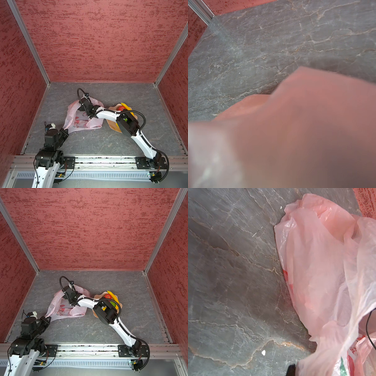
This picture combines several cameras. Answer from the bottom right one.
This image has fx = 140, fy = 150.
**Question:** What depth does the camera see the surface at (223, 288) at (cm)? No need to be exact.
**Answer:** Depth: 17 centimetres.

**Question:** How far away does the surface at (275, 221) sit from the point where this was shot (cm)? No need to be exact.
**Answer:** Around 23 centimetres.

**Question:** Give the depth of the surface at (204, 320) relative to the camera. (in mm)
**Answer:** 152 millimetres, roughly.

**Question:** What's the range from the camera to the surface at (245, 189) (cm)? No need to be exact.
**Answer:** Its depth is about 21 centimetres.

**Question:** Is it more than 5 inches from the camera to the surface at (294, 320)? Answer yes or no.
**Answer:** Yes

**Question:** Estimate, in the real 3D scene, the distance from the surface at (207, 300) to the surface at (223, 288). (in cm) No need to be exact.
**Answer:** It comes to 2 centimetres.

